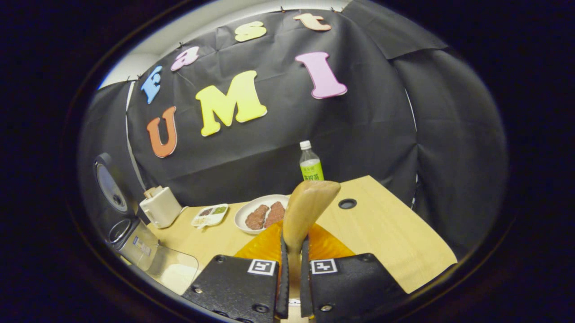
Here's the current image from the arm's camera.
Query: how far away is the wooden spoon near column 307, row 209 from the camera in this shot
Result: I'd estimate 3.6 inches.
Query: how far away is point column 310, row 110 from the camera in this shot
Result: I'd estimate 22.2 inches.
Query: how far away is point column 331, row 127 from the camera in this shot
Result: I'd estimate 23.1 inches.
Query: how far away is point column 241, row 258 from the camera in this shot
Result: I'd estimate 2.6 inches.
Query: how far away is point column 259, row 237 from the camera in this shot
Result: I'd estimate 4.1 inches.
Query: how far away is point column 195, row 241 from the camera in this shot
Result: I'd estimate 13.3 inches.
